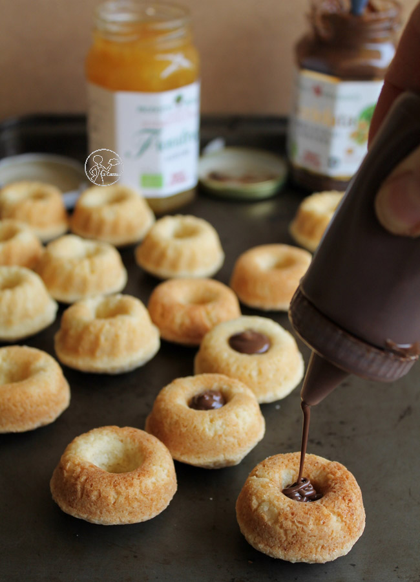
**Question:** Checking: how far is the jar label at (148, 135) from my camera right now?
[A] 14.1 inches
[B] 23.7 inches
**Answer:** B

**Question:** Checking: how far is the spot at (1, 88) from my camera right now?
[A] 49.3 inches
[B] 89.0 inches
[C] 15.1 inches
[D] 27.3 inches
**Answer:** D

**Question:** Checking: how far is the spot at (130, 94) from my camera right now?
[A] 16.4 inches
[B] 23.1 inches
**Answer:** B

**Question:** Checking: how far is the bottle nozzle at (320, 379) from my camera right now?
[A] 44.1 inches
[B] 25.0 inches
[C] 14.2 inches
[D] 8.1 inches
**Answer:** C

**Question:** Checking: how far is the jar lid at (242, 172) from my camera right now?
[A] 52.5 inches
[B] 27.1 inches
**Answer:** B

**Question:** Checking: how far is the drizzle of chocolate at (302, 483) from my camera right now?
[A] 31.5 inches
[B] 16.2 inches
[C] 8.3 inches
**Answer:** B

